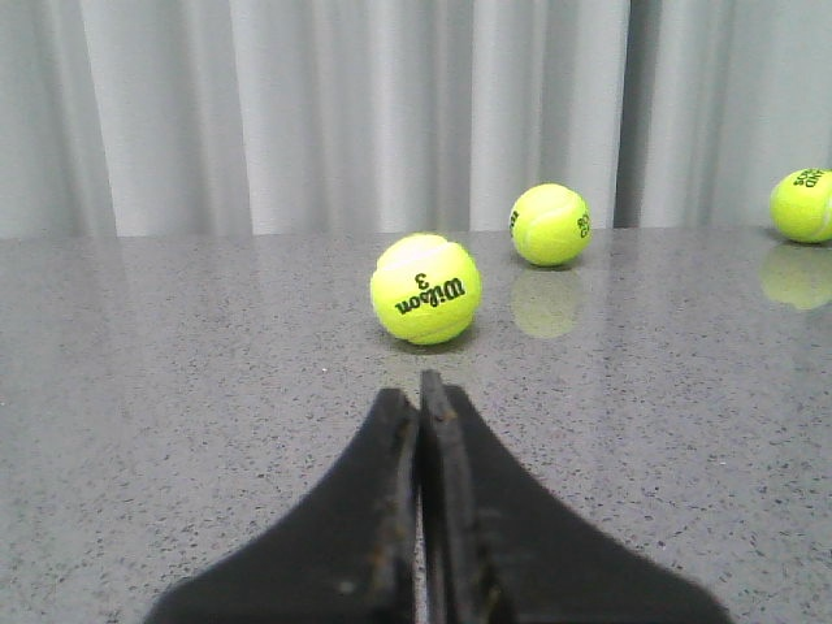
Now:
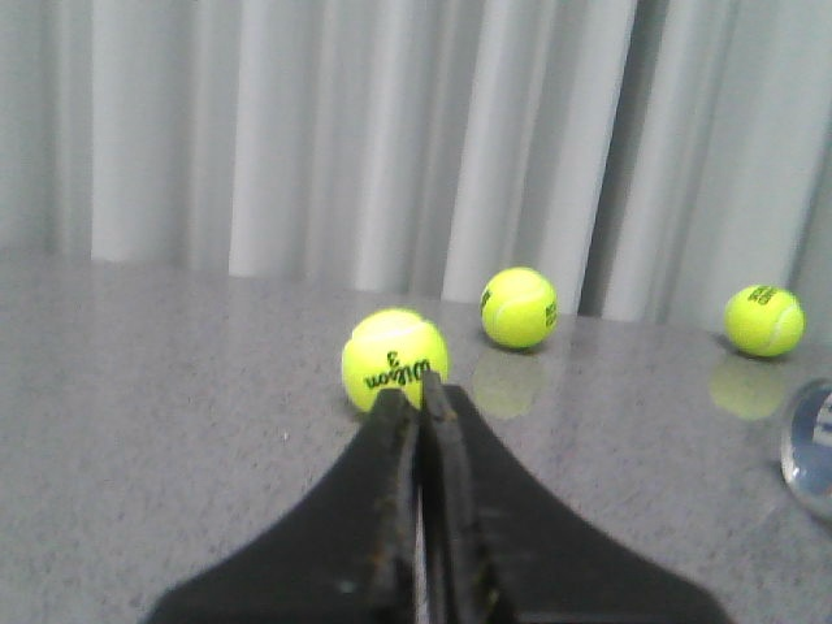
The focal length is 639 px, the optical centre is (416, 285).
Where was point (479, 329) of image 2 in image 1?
[511, 253]
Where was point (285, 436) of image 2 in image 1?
[324, 370]
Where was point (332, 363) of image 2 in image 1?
[364, 301]
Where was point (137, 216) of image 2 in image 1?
[154, 188]
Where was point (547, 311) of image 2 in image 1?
[580, 222]
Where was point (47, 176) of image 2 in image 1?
[61, 160]
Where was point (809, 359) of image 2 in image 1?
out of view
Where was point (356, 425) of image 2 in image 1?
[395, 353]
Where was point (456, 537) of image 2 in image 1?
on the gripper
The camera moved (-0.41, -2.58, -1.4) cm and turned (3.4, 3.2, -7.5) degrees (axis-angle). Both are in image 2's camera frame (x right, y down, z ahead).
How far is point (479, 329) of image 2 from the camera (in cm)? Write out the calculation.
Same point in image 1: (511, 253)
Lens distortion: small
Without the rotation = (511, 253) rotated by (-3.4, -3.2, 7.5) degrees = (476, 301)
Shift in y = 301 - 329 = -28 px
Pixels from centre = 301 - 285 = 16 px
Depth = (focal length · move down - pixels from centre · move ahead) / shift = (639 · (-2.58) - 16 · (-1.4)) / (-28) = (-1648.62 - (-22.4)) / (-28) = -1626.22 / (-28) = 58.1 cm
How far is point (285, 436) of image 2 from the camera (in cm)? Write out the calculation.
Same point in image 1: (324, 370)
Lens distortion: small
Without the rotation = (324, 370) rotated by (-3.4, -3.2, 7.5) degrees = (273, 395)
Shift in y = 395 - 436 = -41 px
Pixels from centre = 395 - 285 = 110 px
Depth = (focal length · move down - pixels from centre · move ahead) / shift = (639 · (-2.58) - 110 · (-1.4)) / (-41) = (-1648.62 - (-154)) / (-41) = -1494.62 / (-41) = 36.5 cm
